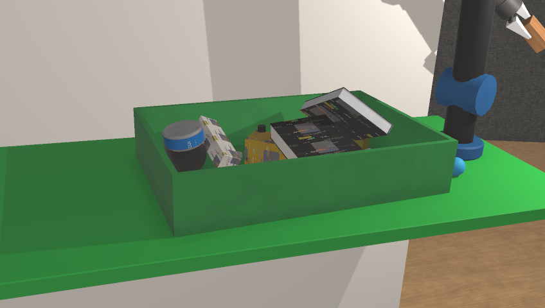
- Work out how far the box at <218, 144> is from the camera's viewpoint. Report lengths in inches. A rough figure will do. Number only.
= 47
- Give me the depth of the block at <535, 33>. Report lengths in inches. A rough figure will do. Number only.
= 60
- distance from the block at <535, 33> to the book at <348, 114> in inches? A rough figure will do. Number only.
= 25
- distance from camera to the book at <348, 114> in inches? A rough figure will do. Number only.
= 49
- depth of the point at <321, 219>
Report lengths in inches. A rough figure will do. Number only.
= 42
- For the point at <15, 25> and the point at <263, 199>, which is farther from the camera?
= point at <15, 25>
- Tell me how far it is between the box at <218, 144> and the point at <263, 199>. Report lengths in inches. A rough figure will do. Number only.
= 8
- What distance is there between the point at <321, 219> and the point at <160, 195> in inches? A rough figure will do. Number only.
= 12
